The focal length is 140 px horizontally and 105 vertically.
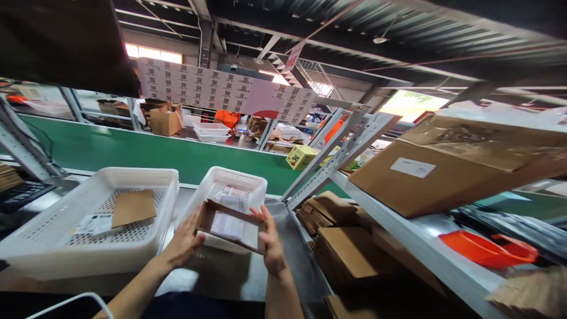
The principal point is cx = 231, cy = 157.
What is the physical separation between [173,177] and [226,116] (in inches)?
65.95

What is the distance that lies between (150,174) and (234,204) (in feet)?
1.462

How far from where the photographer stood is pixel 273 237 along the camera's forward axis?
0.910ft

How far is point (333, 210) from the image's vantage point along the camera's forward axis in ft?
2.390

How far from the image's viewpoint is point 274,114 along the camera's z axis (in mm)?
543

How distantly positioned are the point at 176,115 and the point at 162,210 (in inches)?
60.54

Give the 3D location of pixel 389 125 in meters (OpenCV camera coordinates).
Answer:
(0.565, -0.153, 0.501)

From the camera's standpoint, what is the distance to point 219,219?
2.122 ft

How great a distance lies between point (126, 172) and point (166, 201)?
30.8 centimetres

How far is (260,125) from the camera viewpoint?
7.559ft

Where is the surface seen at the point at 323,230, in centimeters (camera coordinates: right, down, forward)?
(39.8, 41.6, 60.7)

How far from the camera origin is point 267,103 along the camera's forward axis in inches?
20.26

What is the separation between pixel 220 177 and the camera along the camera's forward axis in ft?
2.593

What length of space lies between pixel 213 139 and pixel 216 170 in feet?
3.412

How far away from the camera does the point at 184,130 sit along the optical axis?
2535 millimetres

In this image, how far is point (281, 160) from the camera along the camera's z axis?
1.555 m

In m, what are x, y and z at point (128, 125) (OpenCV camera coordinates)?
(-1.313, -0.543, 1.760)
